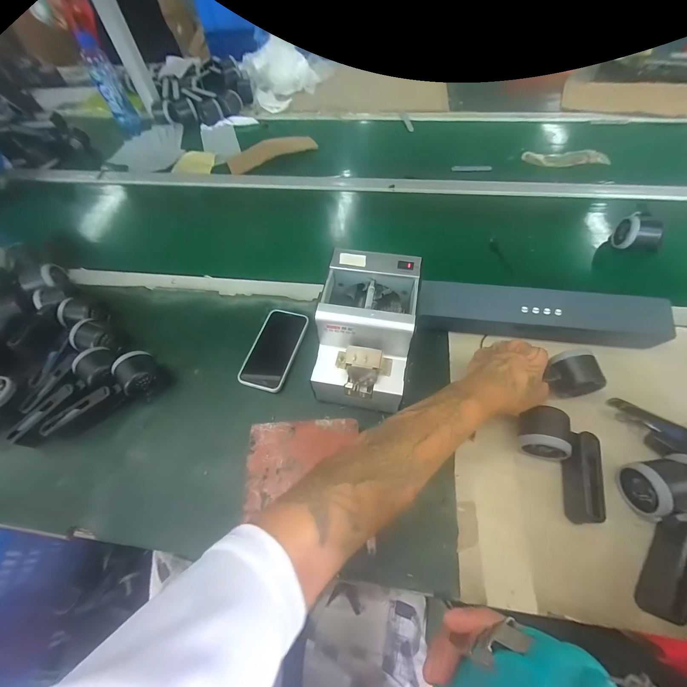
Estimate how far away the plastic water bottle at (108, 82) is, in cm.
92.3
